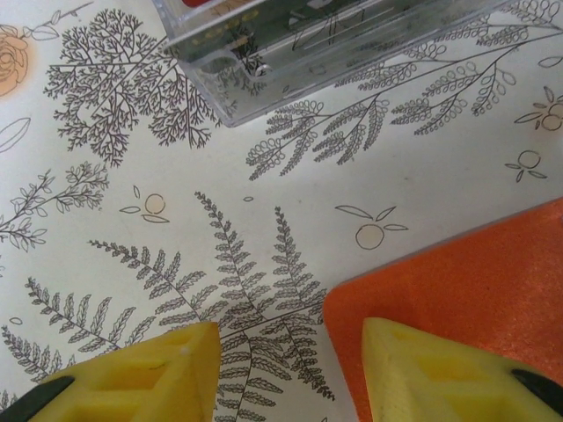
depth of the tablecloth seen at [422, 176]
Measure in millimeters. Just the number. 106
For this image, determine the depth of the tray seen at [290, 61]. Measure in millimeters. Just the number. 116
depth from camera for the spot at [94, 138]
Measure in millimeters. Just the number. 126
distance from the spot at [318, 75] to the spot at [171, 370], in millimeters? Just the number. 95
